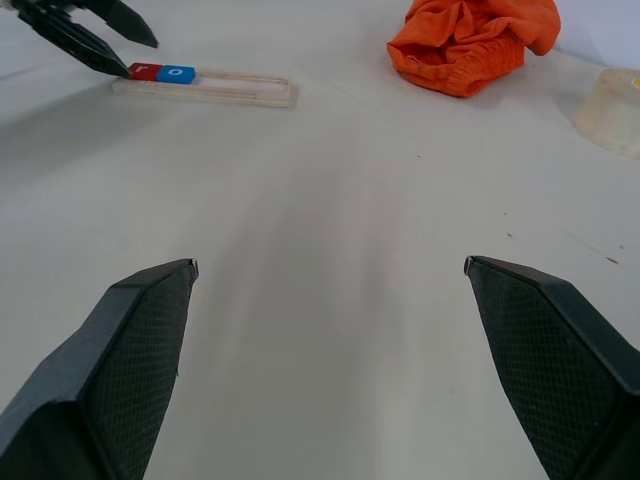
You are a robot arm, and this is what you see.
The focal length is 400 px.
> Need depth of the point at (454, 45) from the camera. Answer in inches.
Roughly 17.9 inches.
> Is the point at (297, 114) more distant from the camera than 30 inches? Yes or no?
No.
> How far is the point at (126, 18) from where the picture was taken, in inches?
Roughly 14.2 inches.
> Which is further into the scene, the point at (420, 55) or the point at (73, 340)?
The point at (420, 55).
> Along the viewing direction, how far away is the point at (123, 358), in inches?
Roughly 2.5 inches.
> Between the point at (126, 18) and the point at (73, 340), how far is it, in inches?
Roughly 15.6 inches.
